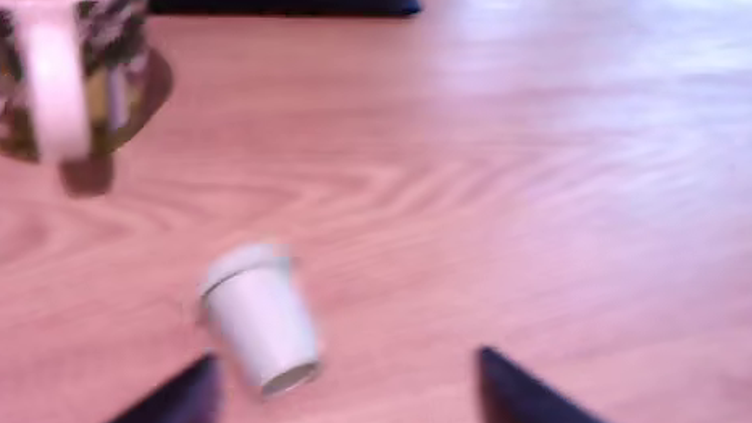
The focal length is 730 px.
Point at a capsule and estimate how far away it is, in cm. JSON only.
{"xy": [260, 320], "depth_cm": 24.0}
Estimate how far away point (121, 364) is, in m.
0.25
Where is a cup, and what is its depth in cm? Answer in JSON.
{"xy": [39, 29], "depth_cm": 25.8}
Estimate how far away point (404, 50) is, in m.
0.42
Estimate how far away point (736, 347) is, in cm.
28.9
